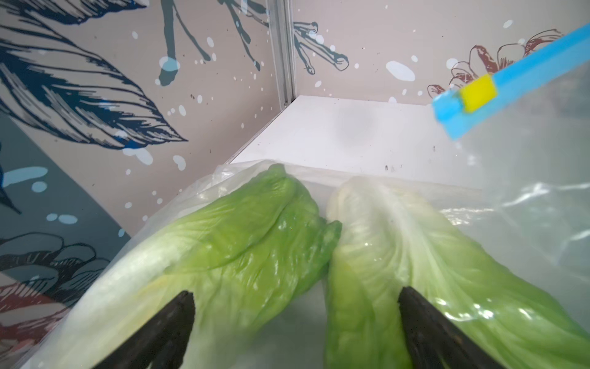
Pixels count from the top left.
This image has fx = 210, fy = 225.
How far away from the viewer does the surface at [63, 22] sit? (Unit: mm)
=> Around 198 millimetres
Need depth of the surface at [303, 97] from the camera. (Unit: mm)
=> Around 514 millimetres
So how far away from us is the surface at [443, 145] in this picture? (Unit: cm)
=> Around 32.2 centimetres
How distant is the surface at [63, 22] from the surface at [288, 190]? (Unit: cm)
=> Around 26.7 centimetres
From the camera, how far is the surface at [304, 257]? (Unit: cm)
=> Around 12.4 centimetres
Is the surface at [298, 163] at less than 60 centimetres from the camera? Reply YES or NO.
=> YES
